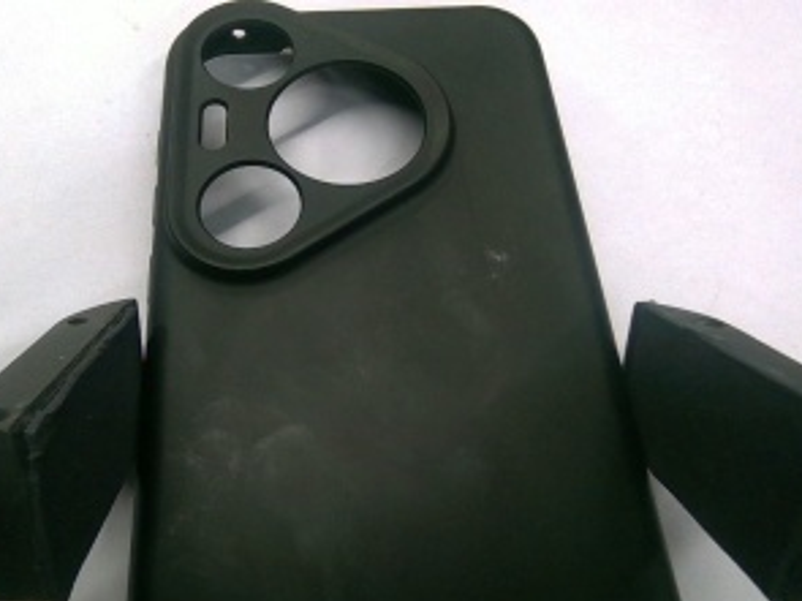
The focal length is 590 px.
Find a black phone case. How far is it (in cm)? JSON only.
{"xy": [395, 501], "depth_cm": 7.8}
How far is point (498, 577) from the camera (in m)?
0.074
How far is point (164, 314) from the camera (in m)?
0.090
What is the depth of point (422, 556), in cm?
7.5
